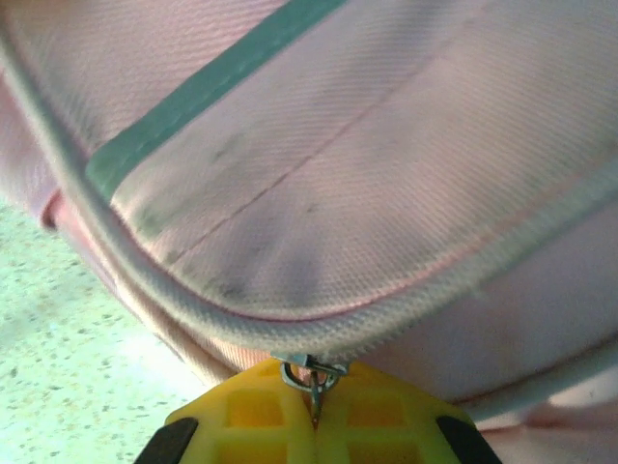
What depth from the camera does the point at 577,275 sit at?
0.104 metres

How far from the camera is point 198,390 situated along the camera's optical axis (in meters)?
0.202

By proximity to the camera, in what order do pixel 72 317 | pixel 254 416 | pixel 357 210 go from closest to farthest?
pixel 254 416
pixel 357 210
pixel 72 317

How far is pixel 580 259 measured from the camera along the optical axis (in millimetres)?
104

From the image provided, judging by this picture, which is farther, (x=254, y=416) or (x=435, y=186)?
(x=435, y=186)

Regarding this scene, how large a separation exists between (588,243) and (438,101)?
2.24 inches

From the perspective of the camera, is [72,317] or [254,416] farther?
[72,317]

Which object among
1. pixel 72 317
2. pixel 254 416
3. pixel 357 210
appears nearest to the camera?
pixel 254 416

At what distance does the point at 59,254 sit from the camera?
22.3 cm

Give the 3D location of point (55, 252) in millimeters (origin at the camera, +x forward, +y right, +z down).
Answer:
(223, -152, 10)

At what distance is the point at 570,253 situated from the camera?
0.104 m

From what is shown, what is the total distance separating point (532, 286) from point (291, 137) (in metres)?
0.080

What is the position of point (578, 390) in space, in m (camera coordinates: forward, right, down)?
(0.106, 0.076, 0.044)

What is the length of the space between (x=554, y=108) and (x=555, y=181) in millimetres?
21

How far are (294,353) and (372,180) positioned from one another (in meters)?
0.051

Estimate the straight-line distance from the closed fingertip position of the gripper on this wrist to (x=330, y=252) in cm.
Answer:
3.1

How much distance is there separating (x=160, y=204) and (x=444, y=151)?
8.4 cm

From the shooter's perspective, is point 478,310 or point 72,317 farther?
point 72,317

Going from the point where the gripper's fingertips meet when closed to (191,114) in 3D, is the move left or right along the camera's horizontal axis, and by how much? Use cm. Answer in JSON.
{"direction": "left", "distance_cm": 3.8}

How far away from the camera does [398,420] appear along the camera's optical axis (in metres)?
0.067

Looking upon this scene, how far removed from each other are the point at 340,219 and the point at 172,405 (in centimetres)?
16.3

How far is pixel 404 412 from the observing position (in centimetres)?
6.6

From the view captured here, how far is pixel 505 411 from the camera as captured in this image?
111 millimetres

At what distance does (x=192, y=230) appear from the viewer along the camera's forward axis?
0.108 metres

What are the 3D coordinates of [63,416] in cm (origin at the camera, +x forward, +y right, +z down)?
(21.2, -14.0, 10.2)

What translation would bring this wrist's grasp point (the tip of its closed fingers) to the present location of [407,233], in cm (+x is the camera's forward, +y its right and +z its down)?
(0.7, 2.4, -3.5)

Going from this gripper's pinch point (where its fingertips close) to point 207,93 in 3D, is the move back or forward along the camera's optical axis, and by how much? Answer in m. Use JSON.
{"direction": "forward", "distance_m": 0.024}
